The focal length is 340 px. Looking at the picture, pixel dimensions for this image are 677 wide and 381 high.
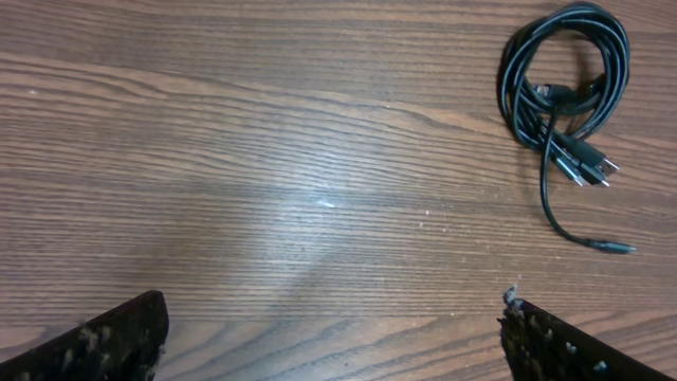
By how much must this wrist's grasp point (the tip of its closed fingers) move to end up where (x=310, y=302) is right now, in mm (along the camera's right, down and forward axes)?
(-19, 43, 142)

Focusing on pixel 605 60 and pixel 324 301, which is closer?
pixel 324 301

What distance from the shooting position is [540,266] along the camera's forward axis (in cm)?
28.8

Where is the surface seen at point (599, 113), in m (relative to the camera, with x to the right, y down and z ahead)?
(0.226, -0.067, 0.296)

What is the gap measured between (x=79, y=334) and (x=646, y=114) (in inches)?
18.05

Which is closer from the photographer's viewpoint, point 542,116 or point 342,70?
point 342,70

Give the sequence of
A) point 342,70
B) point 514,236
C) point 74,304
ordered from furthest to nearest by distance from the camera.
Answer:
point 514,236 > point 342,70 > point 74,304

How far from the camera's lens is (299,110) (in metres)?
0.25

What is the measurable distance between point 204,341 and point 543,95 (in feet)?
1.06

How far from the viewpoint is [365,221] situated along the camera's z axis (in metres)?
0.25

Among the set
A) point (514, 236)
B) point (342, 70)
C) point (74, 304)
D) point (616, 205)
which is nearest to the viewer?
point (74, 304)

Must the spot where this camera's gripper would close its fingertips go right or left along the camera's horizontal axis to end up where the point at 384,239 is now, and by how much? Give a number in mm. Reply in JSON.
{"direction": "right", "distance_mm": 34}

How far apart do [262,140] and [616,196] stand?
0.32m

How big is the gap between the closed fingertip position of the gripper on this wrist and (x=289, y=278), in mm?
146

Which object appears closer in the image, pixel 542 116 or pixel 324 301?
pixel 324 301

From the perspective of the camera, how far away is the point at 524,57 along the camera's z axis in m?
0.28

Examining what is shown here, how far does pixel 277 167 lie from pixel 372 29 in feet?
0.44

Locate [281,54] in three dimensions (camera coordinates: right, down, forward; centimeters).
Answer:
(-4.2, -10.0, 24.9)

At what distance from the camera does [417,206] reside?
0.869 feet

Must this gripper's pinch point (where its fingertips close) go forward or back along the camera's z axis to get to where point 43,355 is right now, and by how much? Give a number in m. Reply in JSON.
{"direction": "back", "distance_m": 0.036}

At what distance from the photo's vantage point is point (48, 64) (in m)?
0.21

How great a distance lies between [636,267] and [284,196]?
12.94 inches

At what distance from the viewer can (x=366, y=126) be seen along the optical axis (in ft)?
0.85

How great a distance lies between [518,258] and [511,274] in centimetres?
1.5

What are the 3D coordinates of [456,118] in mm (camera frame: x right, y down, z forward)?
(96, -60, 281)

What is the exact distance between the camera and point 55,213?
204mm

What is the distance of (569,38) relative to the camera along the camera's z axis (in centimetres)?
32.2
